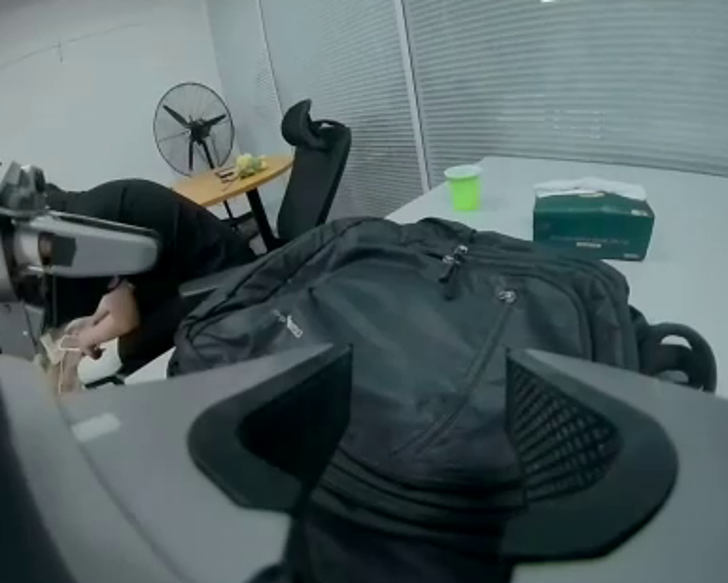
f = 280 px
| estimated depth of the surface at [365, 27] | 79.6 cm |
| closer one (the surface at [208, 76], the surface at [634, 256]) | The surface at [634, 256] |
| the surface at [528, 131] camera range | 64.0 cm |
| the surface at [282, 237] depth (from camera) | 116.8 cm |
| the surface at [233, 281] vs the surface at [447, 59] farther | The surface at [447, 59] |
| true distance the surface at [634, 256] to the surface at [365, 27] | 115.7 cm |
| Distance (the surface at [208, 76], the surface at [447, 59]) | 239.4 cm |
